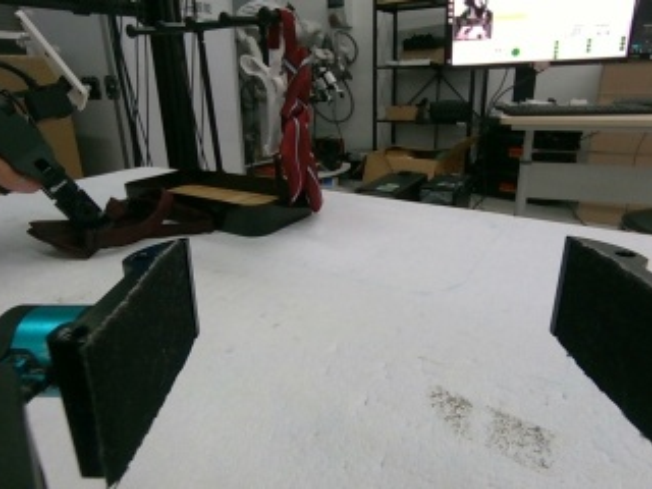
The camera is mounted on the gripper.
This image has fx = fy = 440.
How far is the point at [518, 345] to the point at [477, 274] in cm? Roughly is fine. Just the number.

9

Is the separation between the point at [53, 106] and the camera under 80 cm?

Yes

What's the distance from my viewpoint to the point at [247, 371] in cm? Roughly is fine. Just the number.

22

What's the as-the-crow-flies distance from the point at [416, 198] to the point at [247, 371] in cm? Roughly is fine. Just the number.

171

Can you tell me whether the point at [477, 274] or the point at [518, 345] is closer to the camera?

point at [518, 345]

I want to know how far the point at [371, 269] is from the camera. I need it in cm. Roughly is fine. Just the number.

33

What depth would a depth sensor at the camera report for the point at [255, 145] in cm? Roughly is fine. Just the number.

326

Can you estimate how far the point at [255, 145] is from the point at [53, 106] in cm? Roughly is fine. Just the number.

298

